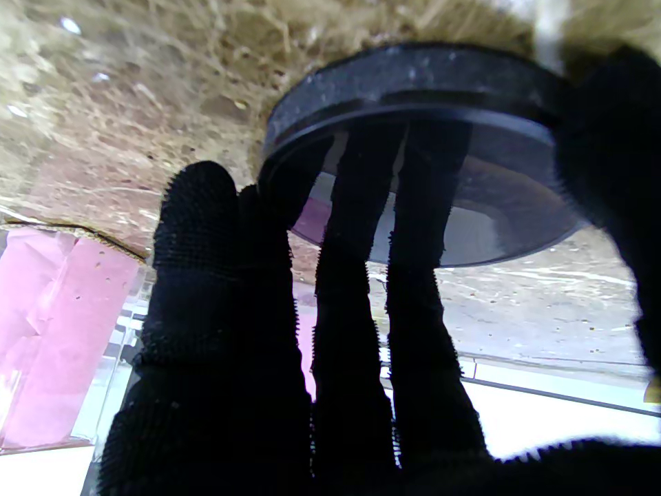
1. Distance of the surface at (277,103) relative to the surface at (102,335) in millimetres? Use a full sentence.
The surface at (277,103) lies at a distance from the surface at (102,335) of about 193 mm.
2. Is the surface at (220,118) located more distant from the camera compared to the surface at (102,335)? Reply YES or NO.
NO
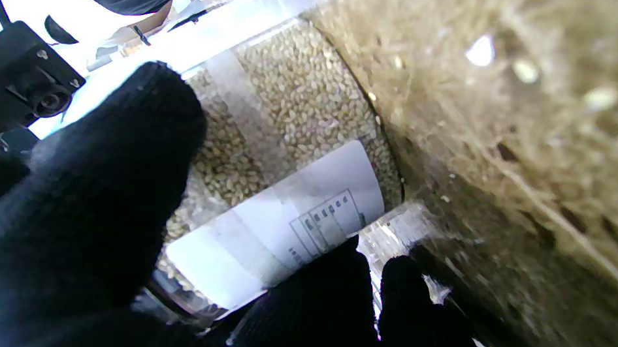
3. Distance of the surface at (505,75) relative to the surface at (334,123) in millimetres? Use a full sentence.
The surface at (505,75) lies at a distance from the surface at (334,123) of about 58 mm.
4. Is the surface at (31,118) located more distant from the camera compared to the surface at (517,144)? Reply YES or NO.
YES
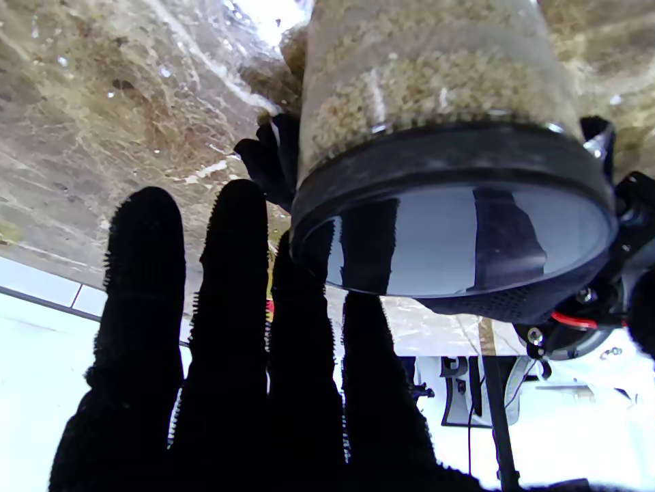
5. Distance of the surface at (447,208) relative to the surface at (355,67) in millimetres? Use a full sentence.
The surface at (447,208) lies at a distance from the surface at (355,67) of about 49 mm.
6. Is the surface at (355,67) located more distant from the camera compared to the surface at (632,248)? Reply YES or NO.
NO
